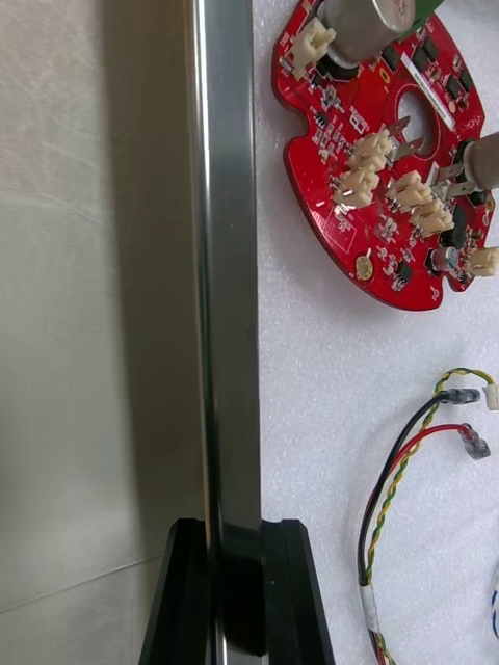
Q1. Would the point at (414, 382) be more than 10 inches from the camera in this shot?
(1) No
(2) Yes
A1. 1

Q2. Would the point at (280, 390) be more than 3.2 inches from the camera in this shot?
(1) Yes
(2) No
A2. 1

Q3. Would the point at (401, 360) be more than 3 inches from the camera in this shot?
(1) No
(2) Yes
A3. 2

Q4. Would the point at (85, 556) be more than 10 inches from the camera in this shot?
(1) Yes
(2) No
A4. 2

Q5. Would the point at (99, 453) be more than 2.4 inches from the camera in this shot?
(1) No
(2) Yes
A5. 2

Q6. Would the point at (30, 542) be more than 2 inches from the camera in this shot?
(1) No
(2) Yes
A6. 2

